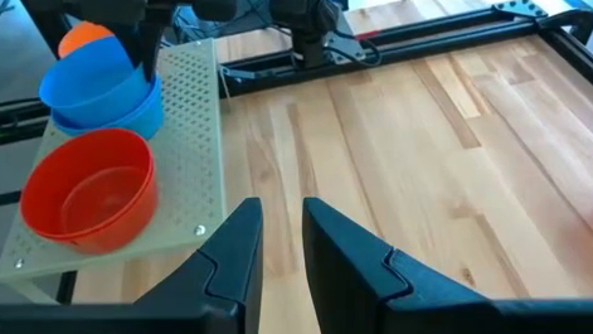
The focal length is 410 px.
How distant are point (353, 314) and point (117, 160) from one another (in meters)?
0.366

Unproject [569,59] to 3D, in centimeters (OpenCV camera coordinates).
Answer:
(40.2, -15.9, 64.3)

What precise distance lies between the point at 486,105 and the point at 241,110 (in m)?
0.361

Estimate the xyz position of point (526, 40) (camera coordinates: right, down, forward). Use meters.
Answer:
(0.366, -0.202, 0.688)

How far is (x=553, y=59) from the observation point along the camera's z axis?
0.652 m

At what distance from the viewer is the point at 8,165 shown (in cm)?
187.0

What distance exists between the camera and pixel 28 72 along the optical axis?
237.9cm

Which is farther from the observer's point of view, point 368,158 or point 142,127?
point 368,158

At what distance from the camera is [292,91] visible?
0.674 m

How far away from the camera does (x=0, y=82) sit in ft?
7.693

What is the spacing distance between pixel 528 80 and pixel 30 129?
31.68 inches

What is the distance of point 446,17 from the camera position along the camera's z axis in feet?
2.372

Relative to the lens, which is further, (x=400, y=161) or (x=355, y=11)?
(x=355, y=11)

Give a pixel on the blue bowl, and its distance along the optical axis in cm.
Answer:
(115, 115), 39.5 cm

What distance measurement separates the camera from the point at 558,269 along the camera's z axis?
1.469ft

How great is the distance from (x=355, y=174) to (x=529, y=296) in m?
0.225

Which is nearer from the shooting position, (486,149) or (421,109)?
(486,149)

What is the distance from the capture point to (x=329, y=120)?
0.621 m
